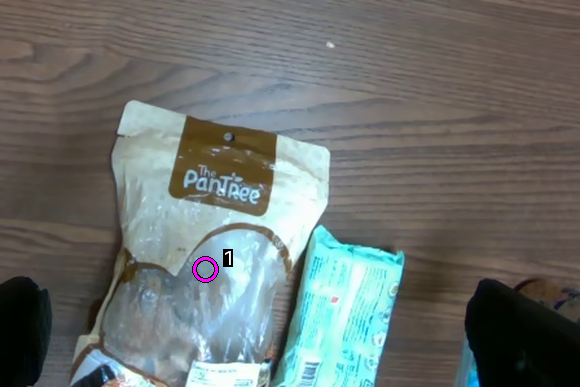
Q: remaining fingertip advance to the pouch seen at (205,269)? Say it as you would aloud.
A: Six inches
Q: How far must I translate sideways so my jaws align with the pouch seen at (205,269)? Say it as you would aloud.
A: Left by one inch
